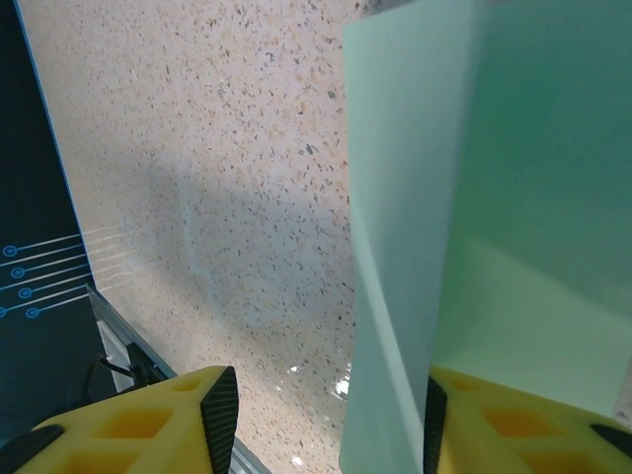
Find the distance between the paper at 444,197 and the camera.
12.4 cm.
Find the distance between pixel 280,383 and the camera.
25.0 cm.
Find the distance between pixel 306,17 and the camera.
15.0 cm.
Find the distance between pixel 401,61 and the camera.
12.1 cm.
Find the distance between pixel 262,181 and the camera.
20.3 cm.
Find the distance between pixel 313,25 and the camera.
14.9 cm.
